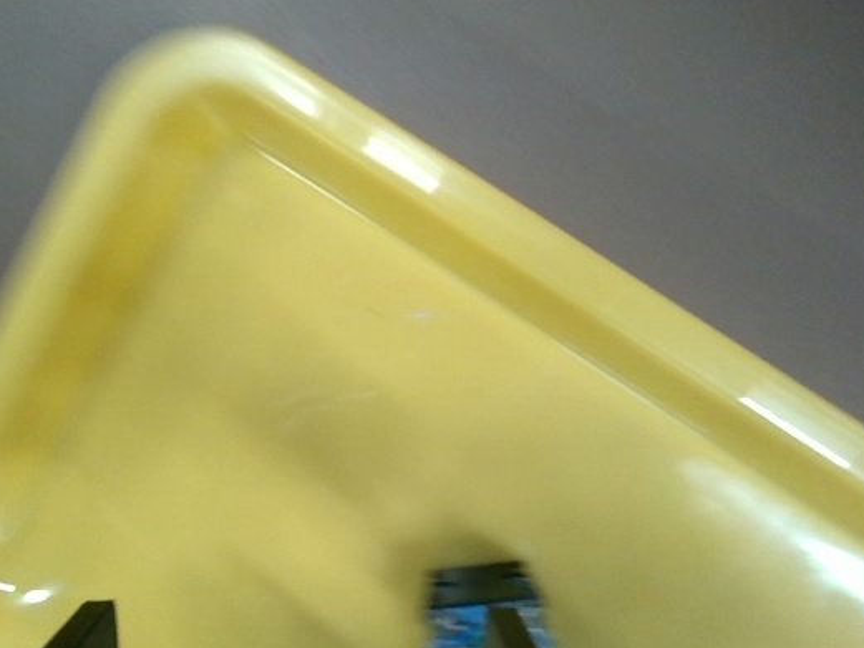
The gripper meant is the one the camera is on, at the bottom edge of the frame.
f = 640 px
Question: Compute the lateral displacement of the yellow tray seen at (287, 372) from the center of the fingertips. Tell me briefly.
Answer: Around 0.4 inches left.

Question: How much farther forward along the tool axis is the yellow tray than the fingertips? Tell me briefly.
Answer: 2.3 inches in the pointing direction.

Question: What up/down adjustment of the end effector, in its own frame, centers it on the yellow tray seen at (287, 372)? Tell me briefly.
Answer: The gripper should go 2.3 inches up.

